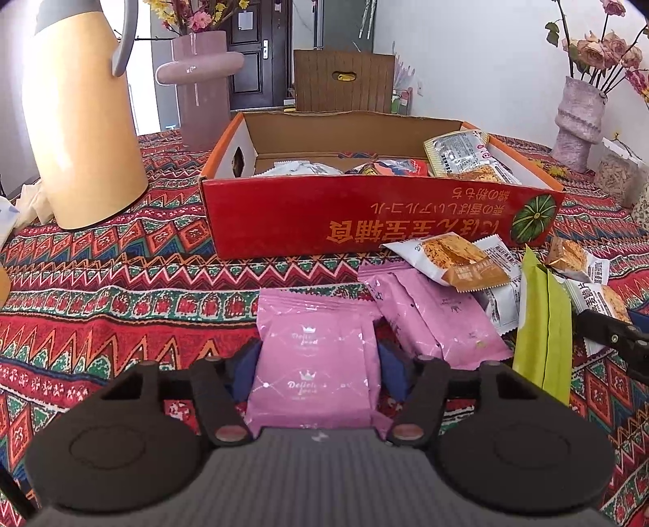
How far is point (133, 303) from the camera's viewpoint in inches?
7.61

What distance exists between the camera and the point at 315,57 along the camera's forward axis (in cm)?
96.5

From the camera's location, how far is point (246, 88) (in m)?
3.927

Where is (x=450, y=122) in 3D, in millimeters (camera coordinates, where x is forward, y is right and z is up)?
(378, 190, 218)

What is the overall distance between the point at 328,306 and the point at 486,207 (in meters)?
0.160

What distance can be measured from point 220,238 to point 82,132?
0.680ft

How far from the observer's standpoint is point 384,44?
81.85 inches

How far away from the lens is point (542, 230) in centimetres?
24.5

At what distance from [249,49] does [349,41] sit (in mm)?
2129

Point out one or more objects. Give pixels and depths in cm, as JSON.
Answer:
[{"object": "pink snack packet", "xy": [316, 357], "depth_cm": 13.1}, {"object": "pink flower vase", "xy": [202, 84], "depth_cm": 38.0}, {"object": "tall yellow thermos jug", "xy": [81, 121], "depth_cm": 20.8}, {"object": "green packet", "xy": [544, 320], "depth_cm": 14.0}, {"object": "red cardboard box", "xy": [365, 219], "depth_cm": 21.6}]

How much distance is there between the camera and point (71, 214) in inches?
9.99

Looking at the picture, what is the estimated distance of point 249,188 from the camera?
18.9 cm

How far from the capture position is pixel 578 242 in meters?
0.277

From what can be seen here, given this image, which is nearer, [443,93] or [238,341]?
[238,341]

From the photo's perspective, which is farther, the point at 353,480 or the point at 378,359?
the point at 378,359

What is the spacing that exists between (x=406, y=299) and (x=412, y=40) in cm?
221.0

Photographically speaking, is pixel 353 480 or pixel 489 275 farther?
pixel 489 275

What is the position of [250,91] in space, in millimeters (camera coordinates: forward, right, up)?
(3958, -1066, 2720)
